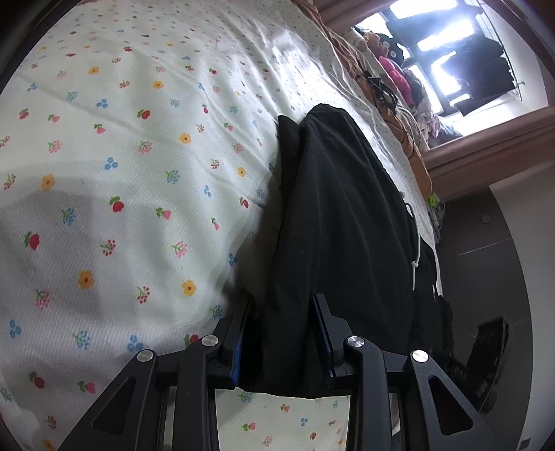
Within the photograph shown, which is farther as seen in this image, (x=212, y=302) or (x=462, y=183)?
(x=462, y=183)

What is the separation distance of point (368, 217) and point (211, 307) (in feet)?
0.621

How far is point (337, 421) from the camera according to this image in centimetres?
12.5

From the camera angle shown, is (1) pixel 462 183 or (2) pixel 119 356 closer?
(2) pixel 119 356

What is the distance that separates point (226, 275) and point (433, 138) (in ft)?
7.496

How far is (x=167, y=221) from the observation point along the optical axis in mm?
96

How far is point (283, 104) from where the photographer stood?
234mm

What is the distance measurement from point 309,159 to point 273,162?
0.098 ft

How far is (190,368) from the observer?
5.8cm

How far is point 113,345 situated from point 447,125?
2597mm

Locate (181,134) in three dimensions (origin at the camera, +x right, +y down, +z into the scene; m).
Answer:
(-0.056, -0.054, 0.112)

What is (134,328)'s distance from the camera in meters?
0.070

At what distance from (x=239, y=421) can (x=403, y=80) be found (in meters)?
2.014

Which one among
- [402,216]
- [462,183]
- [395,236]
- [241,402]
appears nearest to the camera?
[241,402]

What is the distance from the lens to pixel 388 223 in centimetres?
24.5

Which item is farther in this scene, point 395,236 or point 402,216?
point 402,216

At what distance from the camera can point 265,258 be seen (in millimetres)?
139

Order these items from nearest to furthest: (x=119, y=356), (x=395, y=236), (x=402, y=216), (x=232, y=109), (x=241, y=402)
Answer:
(x=119, y=356)
(x=241, y=402)
(x=232, y=109)
(x=395, y=236)
(x=402, y=216)

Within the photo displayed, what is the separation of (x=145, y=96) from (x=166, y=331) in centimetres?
13.2

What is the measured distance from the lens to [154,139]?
99 mm

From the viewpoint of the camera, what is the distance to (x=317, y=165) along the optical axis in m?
0.171

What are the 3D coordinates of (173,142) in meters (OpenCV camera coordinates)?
(-0.058, -0.048, 0.107)

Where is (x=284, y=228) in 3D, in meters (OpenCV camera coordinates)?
(0.004, 0.002, 0.127)
